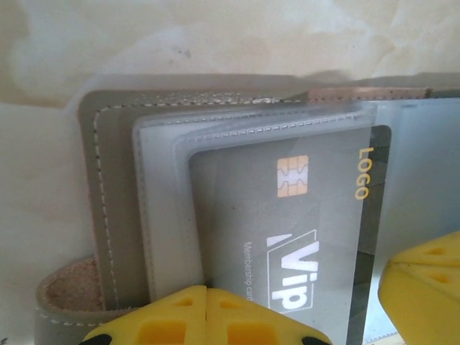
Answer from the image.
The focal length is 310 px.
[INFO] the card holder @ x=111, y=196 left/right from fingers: left 2cm
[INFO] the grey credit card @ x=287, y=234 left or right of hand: right
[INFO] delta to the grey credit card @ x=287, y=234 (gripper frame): right 2cm, up 2cm, forward 1cm
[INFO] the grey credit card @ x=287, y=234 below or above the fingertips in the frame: above
